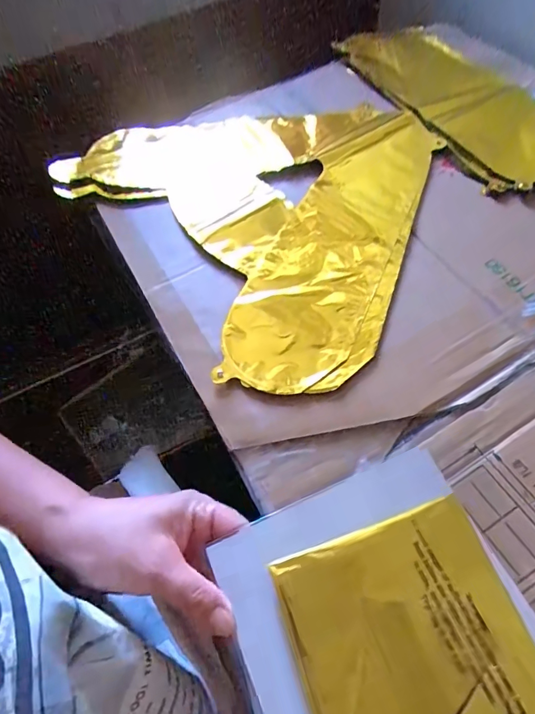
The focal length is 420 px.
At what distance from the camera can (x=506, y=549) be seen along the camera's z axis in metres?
0.271

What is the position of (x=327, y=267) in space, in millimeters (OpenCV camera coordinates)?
(55, -82, 389)

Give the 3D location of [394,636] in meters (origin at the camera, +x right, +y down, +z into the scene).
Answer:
(0.071, 0.157, 0.238)

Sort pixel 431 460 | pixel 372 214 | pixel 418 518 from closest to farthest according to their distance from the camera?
pixel 418 518
pixel 431 460
pixel 372 214

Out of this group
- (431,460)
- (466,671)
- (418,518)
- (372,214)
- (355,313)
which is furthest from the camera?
(372,214)

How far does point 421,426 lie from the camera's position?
315 mm

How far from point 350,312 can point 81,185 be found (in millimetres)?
338

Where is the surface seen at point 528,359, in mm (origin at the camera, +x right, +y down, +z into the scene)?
(207, 2, 337)

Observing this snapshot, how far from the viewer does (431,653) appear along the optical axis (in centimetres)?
23.3

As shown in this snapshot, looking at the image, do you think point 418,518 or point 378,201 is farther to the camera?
point 378,201

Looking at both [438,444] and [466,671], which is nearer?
[466,671]

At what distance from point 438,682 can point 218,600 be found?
0.411 ft

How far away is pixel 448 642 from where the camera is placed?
0.236 m

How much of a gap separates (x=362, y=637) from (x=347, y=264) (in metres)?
0.288

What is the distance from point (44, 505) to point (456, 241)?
1.323 ft

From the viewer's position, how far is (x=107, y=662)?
0.218 meters

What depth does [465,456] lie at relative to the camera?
30.1 cm

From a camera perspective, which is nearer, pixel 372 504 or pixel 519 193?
pixel 372 504

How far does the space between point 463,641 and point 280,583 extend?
0.105m

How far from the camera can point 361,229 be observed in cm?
40.7

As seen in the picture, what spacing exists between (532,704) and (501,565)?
6.8cm

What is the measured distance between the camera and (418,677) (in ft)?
0.748

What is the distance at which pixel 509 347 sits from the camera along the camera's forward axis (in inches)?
13.50
